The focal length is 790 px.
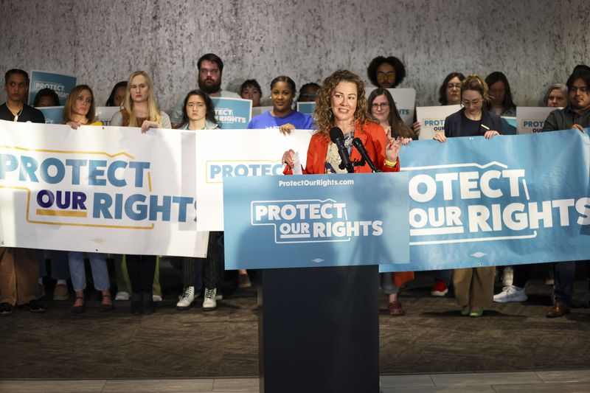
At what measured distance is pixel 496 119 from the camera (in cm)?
593

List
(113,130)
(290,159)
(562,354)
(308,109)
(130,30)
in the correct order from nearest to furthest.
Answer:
(290,159) < (562,354) < (113,130) < (308,109) < (130,30)

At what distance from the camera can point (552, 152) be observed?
535 cm

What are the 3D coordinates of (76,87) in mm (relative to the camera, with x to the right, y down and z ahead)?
(-1718, -857, 6203)

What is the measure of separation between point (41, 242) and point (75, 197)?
438 millimetres

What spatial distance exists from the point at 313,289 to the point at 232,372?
177cm

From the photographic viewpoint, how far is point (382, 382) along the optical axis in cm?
441

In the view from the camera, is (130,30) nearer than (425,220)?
No

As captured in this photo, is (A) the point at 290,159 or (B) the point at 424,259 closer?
(A) the point at 290,159

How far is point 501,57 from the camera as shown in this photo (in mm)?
9742

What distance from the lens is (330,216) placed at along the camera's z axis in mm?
2963

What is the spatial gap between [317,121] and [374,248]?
3.46 feet

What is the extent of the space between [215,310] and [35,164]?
1.77 metres

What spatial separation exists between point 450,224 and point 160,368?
2117 millimetres

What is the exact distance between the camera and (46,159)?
232 inches

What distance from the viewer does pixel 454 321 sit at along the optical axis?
5781 mm

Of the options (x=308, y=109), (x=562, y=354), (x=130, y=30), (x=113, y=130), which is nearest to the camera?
(x=562, y=354)

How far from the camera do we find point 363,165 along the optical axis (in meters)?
3.37

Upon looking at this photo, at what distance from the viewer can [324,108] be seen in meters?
3.80

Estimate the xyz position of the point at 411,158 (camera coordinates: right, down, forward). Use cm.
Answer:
(78, -25, 531)

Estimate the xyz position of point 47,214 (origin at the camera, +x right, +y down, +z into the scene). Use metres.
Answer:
(-1.86, 0.14, 5.95)

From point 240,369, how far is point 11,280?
2.42 meters

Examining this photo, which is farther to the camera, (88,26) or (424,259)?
(88,26)
